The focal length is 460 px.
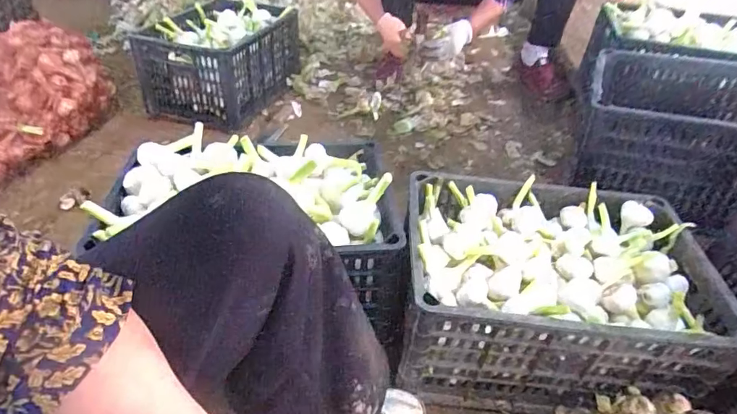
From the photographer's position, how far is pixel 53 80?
1.14 m

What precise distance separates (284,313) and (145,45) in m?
1.12

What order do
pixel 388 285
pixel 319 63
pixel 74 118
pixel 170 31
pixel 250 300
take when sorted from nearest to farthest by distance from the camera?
1. pixel 250 300
2. pixel 388 285
3. pixel 74 118
4. pixel 170 31
5. pixel 319 63

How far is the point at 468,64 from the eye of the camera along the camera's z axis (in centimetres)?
174.6

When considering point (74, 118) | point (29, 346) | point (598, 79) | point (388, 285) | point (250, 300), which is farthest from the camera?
point (74, 118)

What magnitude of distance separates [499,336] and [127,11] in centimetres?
215.9

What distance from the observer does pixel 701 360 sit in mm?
604

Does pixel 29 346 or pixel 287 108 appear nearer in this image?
pixel 29 346

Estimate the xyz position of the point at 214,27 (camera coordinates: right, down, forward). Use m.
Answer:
(-0.443, -0.518, 1.326)

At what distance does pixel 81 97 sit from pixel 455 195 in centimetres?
99.9

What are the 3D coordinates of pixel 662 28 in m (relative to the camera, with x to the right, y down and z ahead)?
(0.777, -0.473, 1.229)

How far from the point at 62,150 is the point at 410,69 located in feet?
3.56

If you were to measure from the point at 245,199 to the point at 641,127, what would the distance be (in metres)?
0.78

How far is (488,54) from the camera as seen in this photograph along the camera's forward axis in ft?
6.08

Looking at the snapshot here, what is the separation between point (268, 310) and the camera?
0.36 metres

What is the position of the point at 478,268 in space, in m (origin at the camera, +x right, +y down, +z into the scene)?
(0.161, 0.091, 0.682)

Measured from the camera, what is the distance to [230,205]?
1.172 ft

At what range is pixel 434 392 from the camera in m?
0.69

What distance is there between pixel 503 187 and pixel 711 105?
62.8 cm

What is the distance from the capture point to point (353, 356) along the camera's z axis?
1.607 feet

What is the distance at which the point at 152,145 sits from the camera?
0.79 metres

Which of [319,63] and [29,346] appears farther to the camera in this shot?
[319,63]

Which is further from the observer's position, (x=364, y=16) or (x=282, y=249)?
(x=364, y=16)
